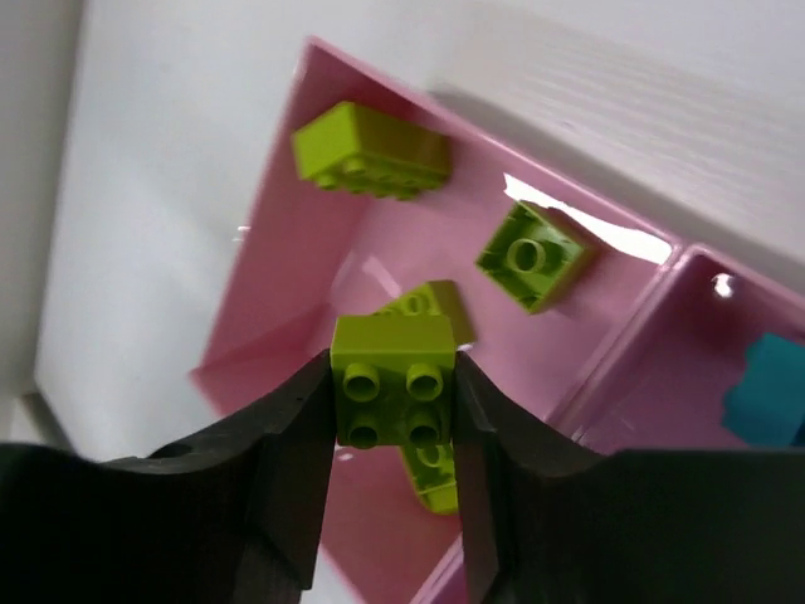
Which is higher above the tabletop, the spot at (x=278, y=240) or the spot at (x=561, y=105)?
the spot at (x=278, y=240)

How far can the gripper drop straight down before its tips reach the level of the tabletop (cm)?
8.5 cm

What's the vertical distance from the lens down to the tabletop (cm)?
20.0 cm

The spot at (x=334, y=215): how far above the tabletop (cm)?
2.6 cm

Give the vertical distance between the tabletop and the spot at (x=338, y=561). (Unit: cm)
7.2 cm

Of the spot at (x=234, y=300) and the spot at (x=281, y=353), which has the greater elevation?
the spot at (x=234, y=300)

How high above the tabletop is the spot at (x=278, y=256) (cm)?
5.0 cm

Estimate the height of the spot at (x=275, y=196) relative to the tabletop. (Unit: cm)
6.4 cm

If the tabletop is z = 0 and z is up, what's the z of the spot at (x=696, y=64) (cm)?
0.0 cm

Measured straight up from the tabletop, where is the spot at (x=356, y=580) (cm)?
7.1 cm

